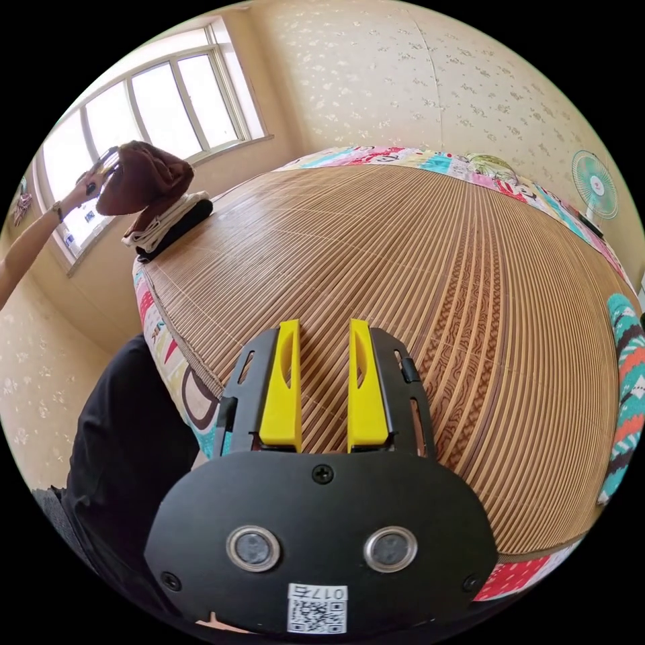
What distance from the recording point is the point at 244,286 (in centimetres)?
22.2

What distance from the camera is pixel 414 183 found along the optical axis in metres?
0.355

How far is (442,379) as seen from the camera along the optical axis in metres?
0.117

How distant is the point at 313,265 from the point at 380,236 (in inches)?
4.08

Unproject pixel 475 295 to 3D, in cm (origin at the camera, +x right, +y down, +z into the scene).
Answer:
(15.4, -3.3, 14.8)

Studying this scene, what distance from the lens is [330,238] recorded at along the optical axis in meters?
0.246

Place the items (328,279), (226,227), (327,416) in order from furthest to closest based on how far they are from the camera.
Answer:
1. (226,227)
2. (328,279)
3. (327,416)

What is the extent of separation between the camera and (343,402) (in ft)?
0.406

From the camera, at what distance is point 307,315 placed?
6.88 inches

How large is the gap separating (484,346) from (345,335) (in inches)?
4.72

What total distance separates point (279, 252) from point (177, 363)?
0.198 metres

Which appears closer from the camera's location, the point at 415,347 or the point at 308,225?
the point at 415,347

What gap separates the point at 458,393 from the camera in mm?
108

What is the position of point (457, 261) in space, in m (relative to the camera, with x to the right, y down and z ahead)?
(0.160, -0.078, 0.178)

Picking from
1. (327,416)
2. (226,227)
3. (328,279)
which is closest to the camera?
(327,416)

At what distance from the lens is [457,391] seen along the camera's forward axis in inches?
4.28

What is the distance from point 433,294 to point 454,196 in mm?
350

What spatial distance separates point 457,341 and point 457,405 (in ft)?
0.173

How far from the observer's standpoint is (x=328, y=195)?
0.359 meters

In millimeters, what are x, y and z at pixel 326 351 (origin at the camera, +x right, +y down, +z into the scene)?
(4, 19, 150)

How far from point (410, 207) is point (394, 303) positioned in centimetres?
23.5

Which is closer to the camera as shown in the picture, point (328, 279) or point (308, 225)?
point (328, 279)

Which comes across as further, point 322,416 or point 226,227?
point 226,227
